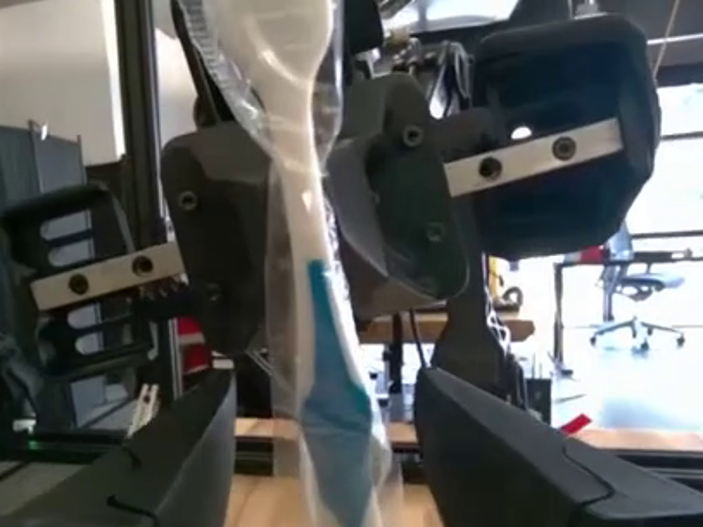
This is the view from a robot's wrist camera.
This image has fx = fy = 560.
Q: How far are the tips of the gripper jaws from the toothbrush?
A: 1.3 centimeters.
